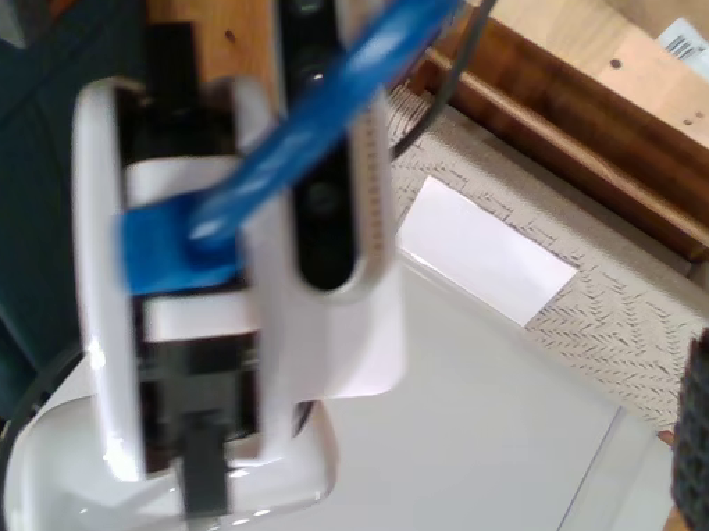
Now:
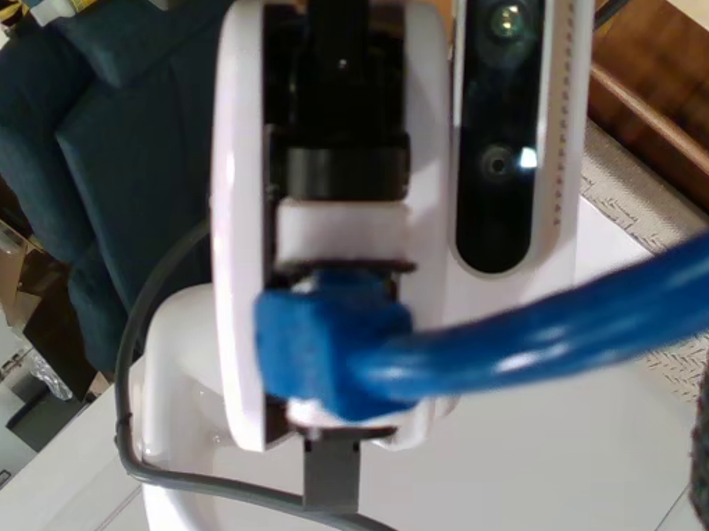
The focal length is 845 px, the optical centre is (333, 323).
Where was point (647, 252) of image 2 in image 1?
[527, 240]
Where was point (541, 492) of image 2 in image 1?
[460, 483]
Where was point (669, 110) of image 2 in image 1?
[533, 98]
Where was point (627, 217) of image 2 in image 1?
[504, 209]
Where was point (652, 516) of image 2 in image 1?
[567, 489]
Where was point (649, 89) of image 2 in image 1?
[512, 79]
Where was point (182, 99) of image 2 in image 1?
[55, 134]
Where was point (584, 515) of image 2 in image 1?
[504, 498]
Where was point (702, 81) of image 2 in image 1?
[560, 67]
